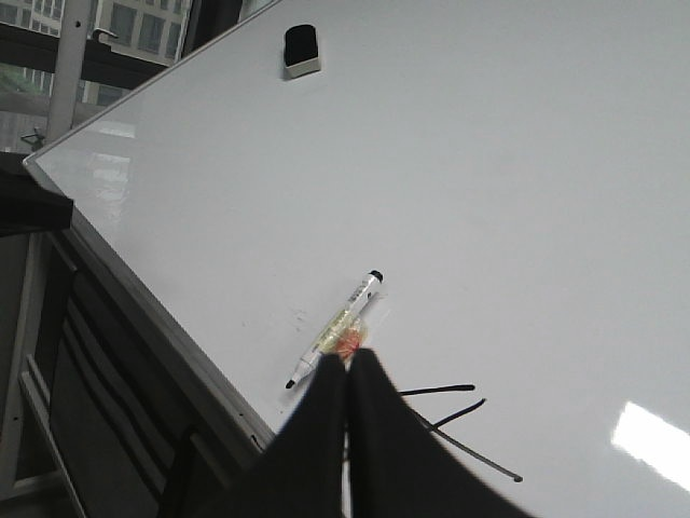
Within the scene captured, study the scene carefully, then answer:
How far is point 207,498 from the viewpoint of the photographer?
1.880 feet

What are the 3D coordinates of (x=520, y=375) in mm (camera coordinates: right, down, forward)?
(129, 96, 403)

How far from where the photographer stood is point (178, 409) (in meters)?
0.60

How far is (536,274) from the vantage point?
45.7 centimetres

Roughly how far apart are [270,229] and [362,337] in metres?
0.20

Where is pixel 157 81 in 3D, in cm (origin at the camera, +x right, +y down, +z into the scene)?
(-33.9, -29.4, 94.0)

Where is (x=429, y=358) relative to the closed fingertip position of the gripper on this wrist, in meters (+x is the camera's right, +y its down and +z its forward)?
(0.065, 0.059, 0.317)

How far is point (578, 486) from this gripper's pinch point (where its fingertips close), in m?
0.30

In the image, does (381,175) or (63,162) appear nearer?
(381,175)

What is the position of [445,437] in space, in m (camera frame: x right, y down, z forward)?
(0.070, 0.138, 0.387)

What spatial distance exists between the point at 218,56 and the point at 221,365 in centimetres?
64.2

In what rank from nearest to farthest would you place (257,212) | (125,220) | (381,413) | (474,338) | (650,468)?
(381,413) < (650,468) < (474,338) < (257,212) < (125,220)

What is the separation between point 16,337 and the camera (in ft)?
3.37

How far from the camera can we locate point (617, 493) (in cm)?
33.5

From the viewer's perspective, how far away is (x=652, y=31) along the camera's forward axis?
0.62 m

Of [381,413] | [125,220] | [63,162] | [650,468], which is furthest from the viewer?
[63,162]

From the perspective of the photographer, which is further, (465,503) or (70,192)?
(70,192)

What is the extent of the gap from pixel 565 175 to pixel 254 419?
0.37m

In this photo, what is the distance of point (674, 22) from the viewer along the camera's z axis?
0.62 meters

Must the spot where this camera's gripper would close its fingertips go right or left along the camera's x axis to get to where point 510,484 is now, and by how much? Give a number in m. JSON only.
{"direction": "right", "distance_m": 0.107}

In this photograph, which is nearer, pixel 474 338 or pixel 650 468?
pixel 650 468

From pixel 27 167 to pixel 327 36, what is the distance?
53.3 cm

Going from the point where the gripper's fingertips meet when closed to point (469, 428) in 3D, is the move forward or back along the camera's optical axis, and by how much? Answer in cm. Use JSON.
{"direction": "forward", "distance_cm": 27.0}

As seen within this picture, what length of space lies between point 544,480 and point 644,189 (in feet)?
0.91

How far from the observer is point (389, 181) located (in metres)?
0.59

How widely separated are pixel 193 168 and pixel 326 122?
193 mm

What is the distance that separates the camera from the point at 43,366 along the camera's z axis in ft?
3.26
